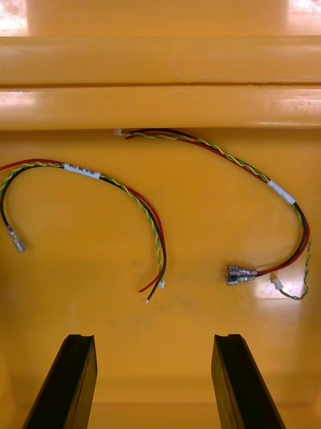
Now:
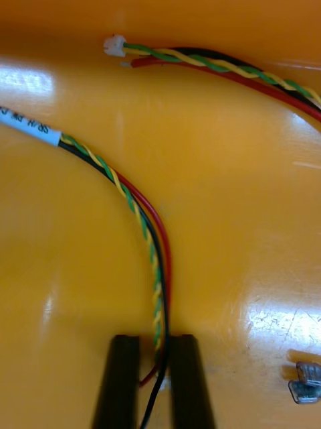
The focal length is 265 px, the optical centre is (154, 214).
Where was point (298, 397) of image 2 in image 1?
[228, 282]
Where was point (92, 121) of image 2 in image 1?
[111, 164]
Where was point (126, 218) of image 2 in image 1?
[132, 205]
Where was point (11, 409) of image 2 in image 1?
[85, 310]
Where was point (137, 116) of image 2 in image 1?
[131, 159]
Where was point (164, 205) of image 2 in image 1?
[148, 197]
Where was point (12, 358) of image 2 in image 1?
[83, 283]
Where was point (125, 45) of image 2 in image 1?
[122, 131]
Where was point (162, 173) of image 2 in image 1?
[146, 183]
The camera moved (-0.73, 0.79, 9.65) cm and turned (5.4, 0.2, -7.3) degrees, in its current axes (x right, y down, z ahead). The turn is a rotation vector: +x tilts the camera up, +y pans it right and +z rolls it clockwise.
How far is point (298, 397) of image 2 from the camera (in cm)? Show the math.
In image 1: (228, 282)
Lens distortion: small
Without the rotation = (228, 282) rotated by (-5.4, -0.2, 7.3) degrees = (218, 318)
Parallax in x = 218 - 298 = -80 px
Pixels from centre = 218 - 154 = 64 px
Depth = (focal length * move right - pixels from centre * move ahead) / parallax = (265 * (-0.73) - 64 * 9.65) / (-80) = (-193.45 - 617.6) / (-80) = -811.05 / (-80) = 10.1 cm
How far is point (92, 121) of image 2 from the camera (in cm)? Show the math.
In image 1: (111, 164)
Lens distortion: small
Without the rotation = (111, 164) rotated by (-5.4, -0.2, 7.3) degrees = (116, 184)
Parallax in y = 184 - 121 = 63 px
Pixels from centre = 184 - 214 = -30 px
Depth = (focal length * move down - pixels from centre * move ahead) / parallax = (265 * 0.79 - (-30) * 9.65) / 63 = (209.35 - (-289.5)) / 63 = 498.85 / 63 = 7.9 cm
